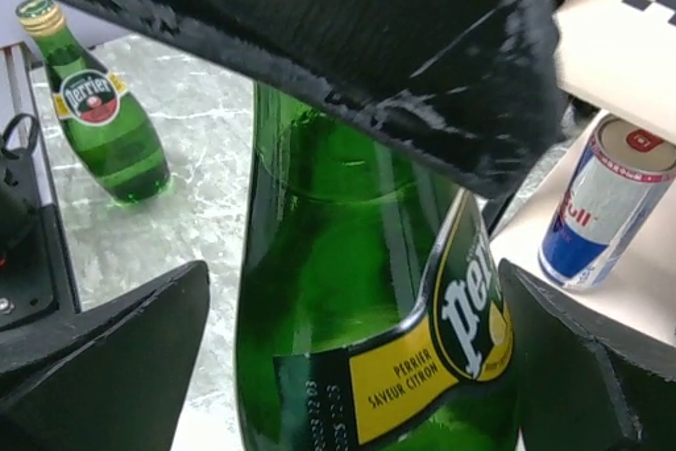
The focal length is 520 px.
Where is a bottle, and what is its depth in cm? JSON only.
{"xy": [378, 398], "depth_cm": 9.2}
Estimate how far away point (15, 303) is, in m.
0.41
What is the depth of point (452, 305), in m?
0.10
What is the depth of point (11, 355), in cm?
8.2
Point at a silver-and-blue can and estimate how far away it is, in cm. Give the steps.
Position in the image: (627, 166)
Edges: (566, 190), (639, 226)
Size in pixels = √((639 - 566)² + (226 - 190)²) = 81 px
Actual size ≈ 4.9 cm
Distance from the camera = focal length × actual size / size in pixels = 520 × 4.9 / 81 = 31.5 cm
